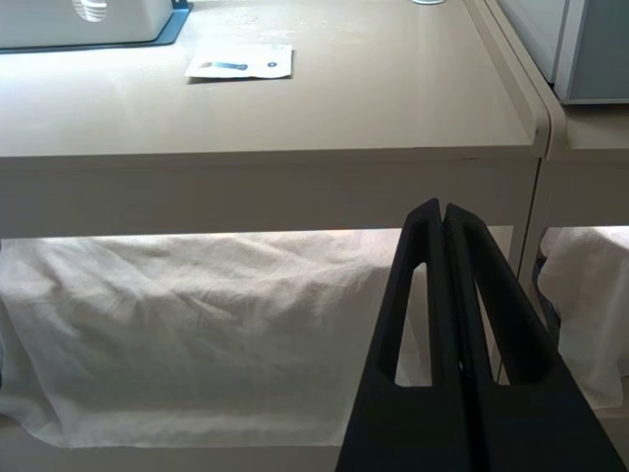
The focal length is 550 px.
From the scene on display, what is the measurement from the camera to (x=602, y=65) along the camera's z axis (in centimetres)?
51.3

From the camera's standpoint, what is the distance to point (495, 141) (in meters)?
0.513

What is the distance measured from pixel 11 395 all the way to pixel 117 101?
548mm

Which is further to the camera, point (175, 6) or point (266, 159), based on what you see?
point (175, 6)

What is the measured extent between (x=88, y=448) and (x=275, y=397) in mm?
293

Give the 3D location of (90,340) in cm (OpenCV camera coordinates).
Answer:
(-33.8, 16.1, 89.1)

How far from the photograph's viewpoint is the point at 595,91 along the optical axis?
530mm

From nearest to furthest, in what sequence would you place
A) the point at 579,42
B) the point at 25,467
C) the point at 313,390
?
1. the point at 579,42
2. the point at 313,390
3. the point at 25,467

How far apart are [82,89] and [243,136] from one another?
0.239m

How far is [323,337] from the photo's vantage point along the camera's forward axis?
2.719ft

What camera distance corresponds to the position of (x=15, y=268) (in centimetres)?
93.2

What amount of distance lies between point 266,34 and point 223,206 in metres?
0.343

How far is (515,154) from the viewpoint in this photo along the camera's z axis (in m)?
0.512

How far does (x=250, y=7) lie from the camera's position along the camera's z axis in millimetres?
912

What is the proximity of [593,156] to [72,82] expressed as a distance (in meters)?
0.596

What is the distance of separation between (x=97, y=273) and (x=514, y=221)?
25.19 inches

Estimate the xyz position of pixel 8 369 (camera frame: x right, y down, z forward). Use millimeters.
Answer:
(-465, 206, 914)

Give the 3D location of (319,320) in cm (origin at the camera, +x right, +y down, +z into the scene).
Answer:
(1.0, 12.6, 82.3)

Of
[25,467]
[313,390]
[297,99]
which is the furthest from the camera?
[25,467]

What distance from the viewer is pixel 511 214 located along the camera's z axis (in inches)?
22.28

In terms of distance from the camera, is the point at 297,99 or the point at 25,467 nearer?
the point at 297,99

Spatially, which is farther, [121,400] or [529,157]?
[121,400]

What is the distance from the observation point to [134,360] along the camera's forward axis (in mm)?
893
